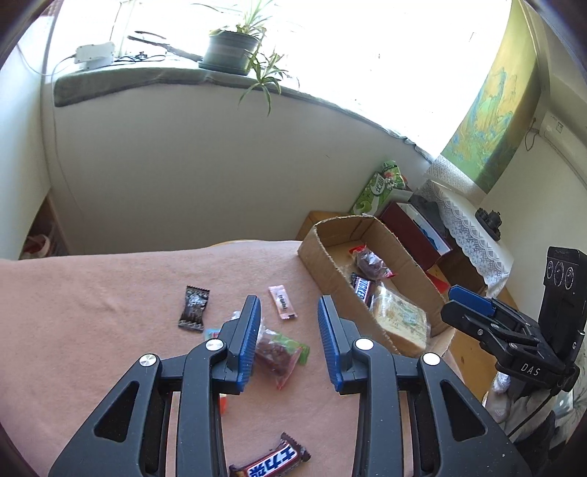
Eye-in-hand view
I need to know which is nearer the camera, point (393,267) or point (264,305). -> point (264,305)
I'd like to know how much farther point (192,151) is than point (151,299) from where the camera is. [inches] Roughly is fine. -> 12
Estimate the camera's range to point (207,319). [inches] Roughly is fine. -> 9
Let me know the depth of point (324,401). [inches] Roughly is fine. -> 8
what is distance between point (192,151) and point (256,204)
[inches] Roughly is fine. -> 12
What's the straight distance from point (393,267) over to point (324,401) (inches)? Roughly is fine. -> 11
